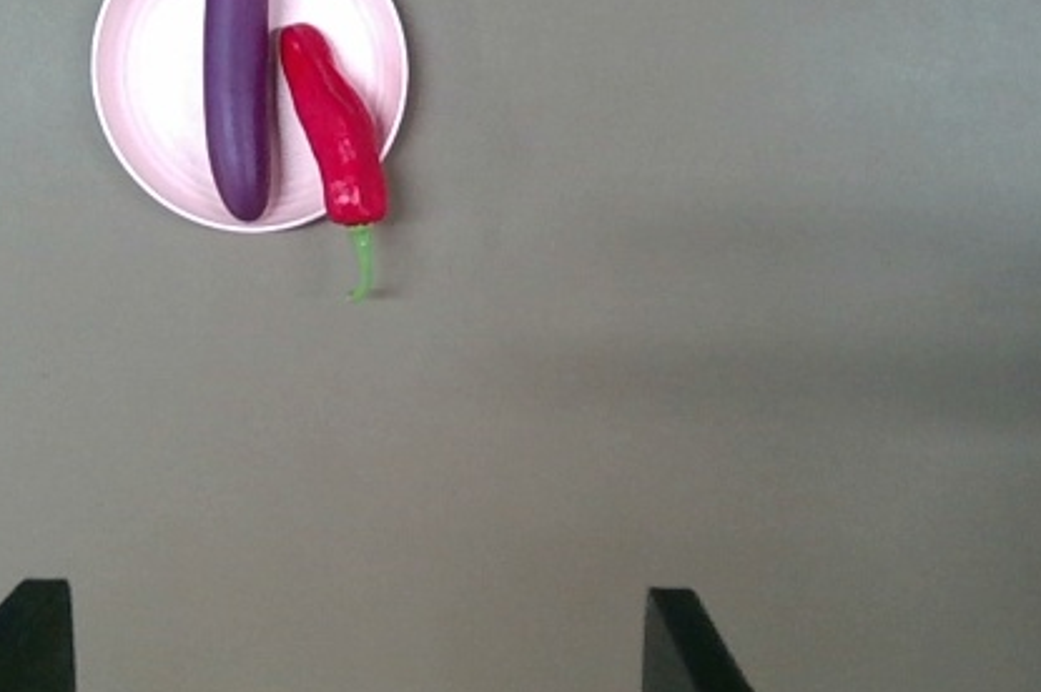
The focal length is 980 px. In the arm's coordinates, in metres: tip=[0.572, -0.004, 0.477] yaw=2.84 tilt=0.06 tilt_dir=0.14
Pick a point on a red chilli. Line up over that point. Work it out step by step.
Red chilli: at (334, 126)
Spot straight below the gripper: (446, 287)
Error right in the picture ≈ -0.063 m
Error up in the picture ≈ 0.105 m
Picture right, in the arm's axes = (cos(yaw), sin(yaw)) = (cos(2.84), sin(2.84)) = (-0.955, 0.297)
Picture up, in the arm's axes = (-sin(yaw), cos(yaw)) = (-0.297, -0.955)
Move = error right × picture right + error up × picture up = -0.063 × (-0.955, 0.297) + 0.105 × (-0.297, -0.955) = (0.029, -0.119) m
Target = tip + move = (0.572, -0.004) + (0.029, -0.119) = (0.601, -0.123) m
Length of the move = √(0.029² + (-0.119)²) = 0.122 m
Lined up already (within 0.02 m)? 0.122 ≥ 0.02, so no
